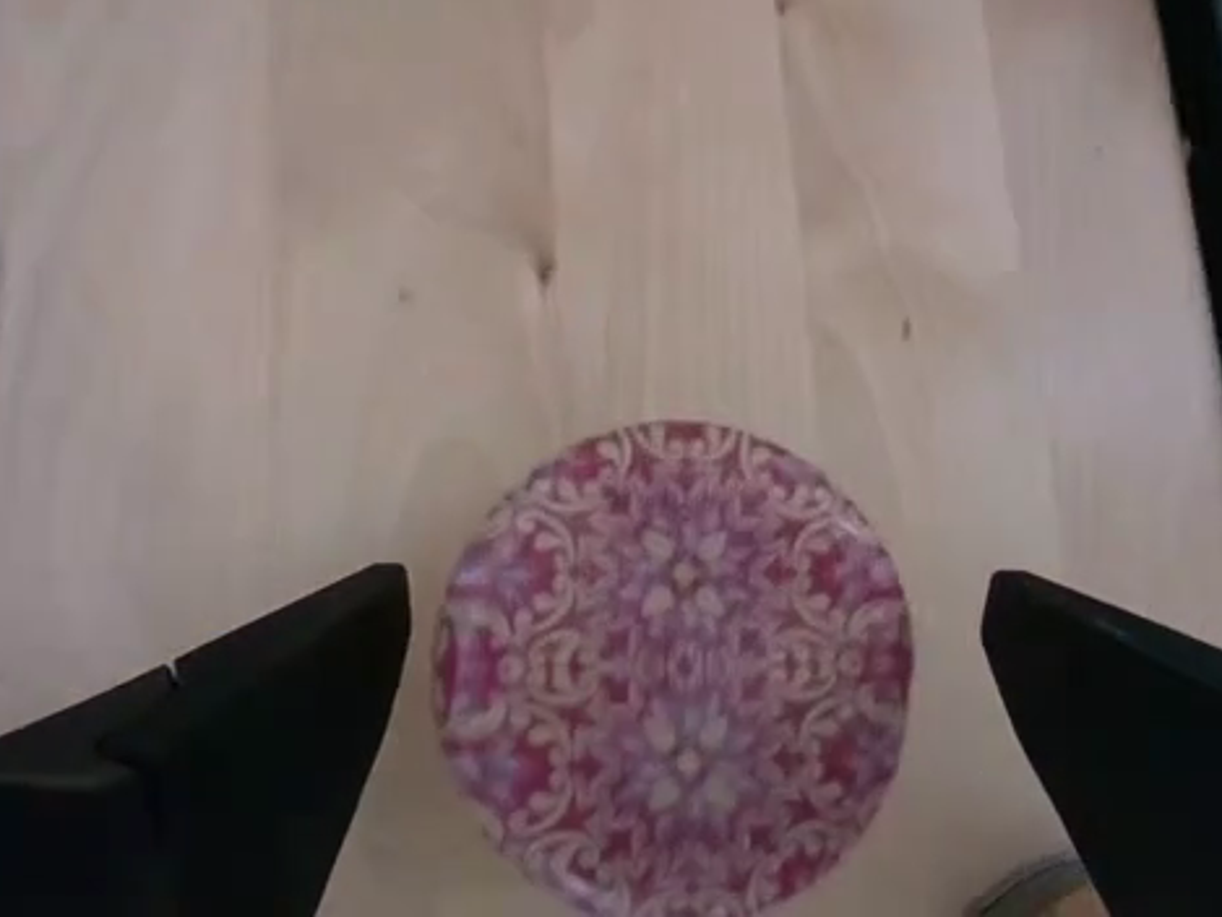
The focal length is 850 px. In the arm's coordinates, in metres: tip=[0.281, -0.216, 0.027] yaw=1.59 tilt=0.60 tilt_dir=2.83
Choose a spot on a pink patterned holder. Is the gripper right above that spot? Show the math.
Pink patterned holder: pixel (673, 668)
Spot straight below the gripper: (677, 606)
Offset right in the picture ≈ 0.000 m
Offset up in the picture ≈ -0.008 m
Picture right, in the arm's axes = (cos(yaw), sin(yaw)) = (cos(1.59), sin(1.59)) = (-0.019, 1.000)
Picture up, in the arm's axes = (-sin(yaw), cos(yaw)) = (-1.000, -0.019)
Move = offset right × picture right + offset up × picture up = 0.000 × (-0.019, 1.000) + (-0.008) × (-1.000, -0.019) = (0.008, 0.000) m
Goal = tip + move = (0.281, -0.216) + (0.008, 0.000) = (0.289, -0.216) m
Length of the move = √(0.008² + 0.000²) = 0.008 m
Lined up (within 0.02 m)? 0.008 < 0.02, so yes
